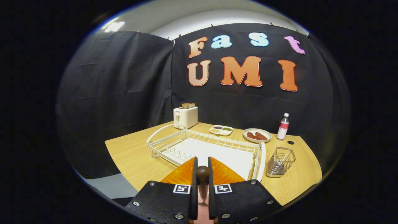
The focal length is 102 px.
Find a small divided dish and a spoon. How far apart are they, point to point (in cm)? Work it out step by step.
Small divided dish: at (221, 130), depth ≈ 65.2 cm
Spoon: at (202, 174), depth ≈ 9.1 cm
Difference in the image plane ≈ 13.0 cm
Depth difference = 65.2 - 9.1 = 56.1 cm
Total distance = √(difference in the image plane² + depth difference²) = √(13.0² + 56.1²) = 57.6 cm
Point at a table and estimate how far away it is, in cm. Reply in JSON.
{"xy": [130, 152], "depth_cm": 35.4}
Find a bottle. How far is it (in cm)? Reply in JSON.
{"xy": [283, 125], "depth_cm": 45.9}
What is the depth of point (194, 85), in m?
0.940
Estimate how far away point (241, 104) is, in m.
0.737
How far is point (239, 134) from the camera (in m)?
0.611
